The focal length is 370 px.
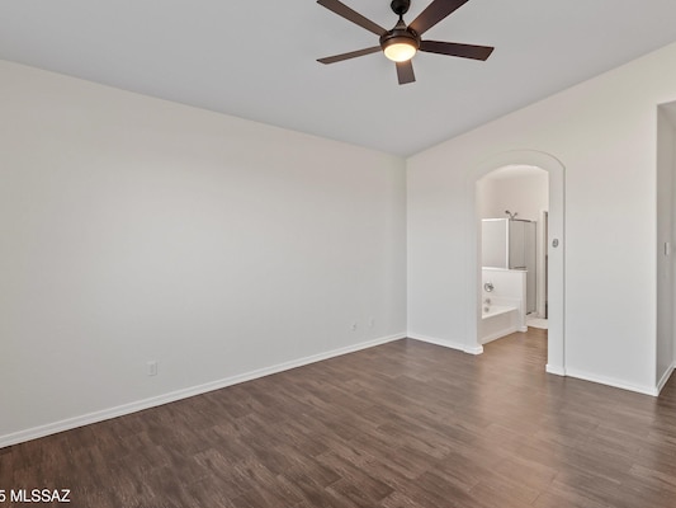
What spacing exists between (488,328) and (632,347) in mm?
2040

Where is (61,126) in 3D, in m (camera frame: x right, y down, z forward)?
(-2.31, -1.08, 3.31)

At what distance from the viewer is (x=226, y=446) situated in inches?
117

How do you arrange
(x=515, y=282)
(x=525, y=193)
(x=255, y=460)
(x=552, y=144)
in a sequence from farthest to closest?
1. (x=525, y=193)
2. (x=515, y=282)
3. (x=552, y=144)
4. (x=255, y=460)

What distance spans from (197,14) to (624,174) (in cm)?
416

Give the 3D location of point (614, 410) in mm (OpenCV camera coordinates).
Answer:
(2510, 1418, 3207)

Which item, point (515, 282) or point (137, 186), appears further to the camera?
point (515, 282)

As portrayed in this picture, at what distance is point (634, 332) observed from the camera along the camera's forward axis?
3634 millimetres

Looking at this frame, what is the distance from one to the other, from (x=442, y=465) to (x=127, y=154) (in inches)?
147

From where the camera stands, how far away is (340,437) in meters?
3.01

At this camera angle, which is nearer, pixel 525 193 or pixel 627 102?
pixel 627 102

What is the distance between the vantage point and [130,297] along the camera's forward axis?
11.9 ft

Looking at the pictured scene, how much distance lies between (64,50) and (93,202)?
119 centimetres

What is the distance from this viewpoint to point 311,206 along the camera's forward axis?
488cm

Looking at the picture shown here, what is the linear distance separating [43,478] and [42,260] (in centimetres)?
161

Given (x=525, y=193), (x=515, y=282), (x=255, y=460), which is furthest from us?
(x=525, y=193)

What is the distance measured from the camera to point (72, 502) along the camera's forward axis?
242cm

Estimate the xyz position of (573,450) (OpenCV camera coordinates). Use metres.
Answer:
(1.74, 1.44, 2.63)

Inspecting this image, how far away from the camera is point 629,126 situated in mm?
3591

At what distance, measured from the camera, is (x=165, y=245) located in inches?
150

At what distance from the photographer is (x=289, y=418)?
133 inches

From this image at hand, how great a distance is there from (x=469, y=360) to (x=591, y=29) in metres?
3.78

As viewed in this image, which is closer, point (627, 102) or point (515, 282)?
point (627, 102)
